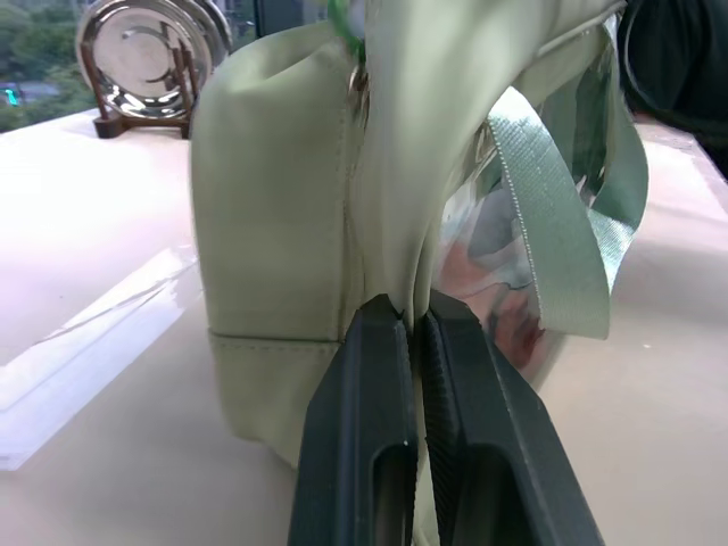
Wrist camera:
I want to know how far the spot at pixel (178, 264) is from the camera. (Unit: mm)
302
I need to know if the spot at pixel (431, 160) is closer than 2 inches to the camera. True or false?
false
